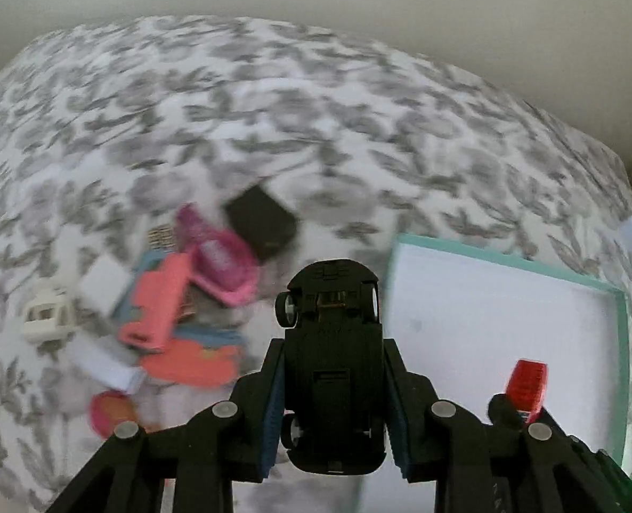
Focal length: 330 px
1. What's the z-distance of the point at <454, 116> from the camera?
34.7 cm
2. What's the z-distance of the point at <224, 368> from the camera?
20.7 cm
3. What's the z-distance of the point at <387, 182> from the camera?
29.9 cm
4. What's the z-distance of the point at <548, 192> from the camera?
31.8 cm
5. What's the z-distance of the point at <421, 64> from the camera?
38.4 cm
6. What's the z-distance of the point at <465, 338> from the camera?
24.6 cm
